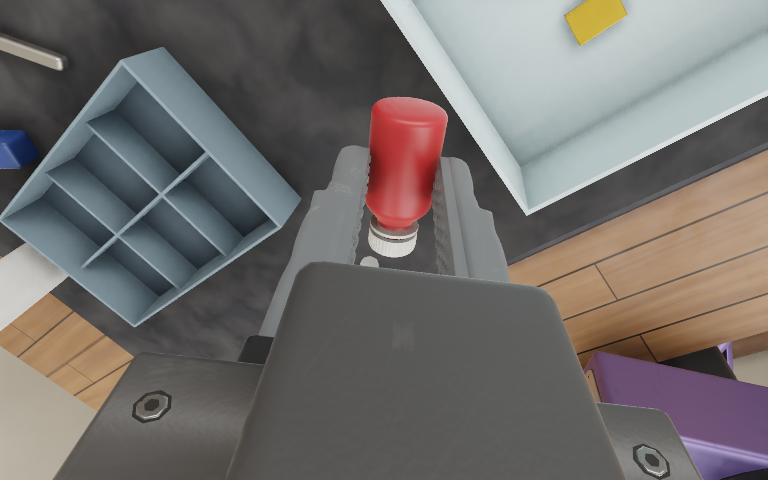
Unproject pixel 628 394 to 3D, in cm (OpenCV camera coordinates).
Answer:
(20.5, 13.0, 36.0)

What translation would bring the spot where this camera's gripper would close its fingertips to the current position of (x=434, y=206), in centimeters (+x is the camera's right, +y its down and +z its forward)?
(1.1, 1.4, -1.3)

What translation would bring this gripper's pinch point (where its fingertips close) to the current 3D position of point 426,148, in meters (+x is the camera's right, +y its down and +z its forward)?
(0.008, -0.006, -0.014)

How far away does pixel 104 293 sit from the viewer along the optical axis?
449mm

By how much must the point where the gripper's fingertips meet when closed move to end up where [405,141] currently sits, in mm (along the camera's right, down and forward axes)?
(0, -8, -17)

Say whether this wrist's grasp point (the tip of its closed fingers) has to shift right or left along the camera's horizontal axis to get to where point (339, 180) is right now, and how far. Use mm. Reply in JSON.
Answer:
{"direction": "left", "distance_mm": 21}

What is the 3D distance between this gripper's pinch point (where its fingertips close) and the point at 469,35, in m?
0.173

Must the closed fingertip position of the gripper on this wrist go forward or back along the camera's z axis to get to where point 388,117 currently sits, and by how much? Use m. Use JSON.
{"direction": "back", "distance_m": 0.019}

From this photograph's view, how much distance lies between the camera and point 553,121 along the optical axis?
0.310 meters

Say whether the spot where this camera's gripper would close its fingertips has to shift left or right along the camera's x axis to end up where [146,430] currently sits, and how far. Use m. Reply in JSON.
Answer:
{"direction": "left", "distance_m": 0.037}

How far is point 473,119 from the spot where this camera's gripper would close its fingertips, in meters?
0.124

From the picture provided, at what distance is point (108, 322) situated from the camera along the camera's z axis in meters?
0.547

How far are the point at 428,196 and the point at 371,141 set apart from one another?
31mm

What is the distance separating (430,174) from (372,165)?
22mm

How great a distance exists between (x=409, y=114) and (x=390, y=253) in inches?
2.34

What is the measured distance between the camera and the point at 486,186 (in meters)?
0.351

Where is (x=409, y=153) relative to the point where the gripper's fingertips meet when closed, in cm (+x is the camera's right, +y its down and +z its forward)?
(0.2, -0.4, -1.5)

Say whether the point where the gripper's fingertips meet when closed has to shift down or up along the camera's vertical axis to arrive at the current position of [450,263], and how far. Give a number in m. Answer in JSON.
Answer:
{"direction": "down", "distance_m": 0.033}

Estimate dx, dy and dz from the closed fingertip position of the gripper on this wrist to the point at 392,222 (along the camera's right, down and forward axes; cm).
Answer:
(-0.4, 1.9, 0.5)

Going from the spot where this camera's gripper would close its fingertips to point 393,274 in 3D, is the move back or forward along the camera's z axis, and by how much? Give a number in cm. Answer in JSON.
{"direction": "back", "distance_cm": 11.6}
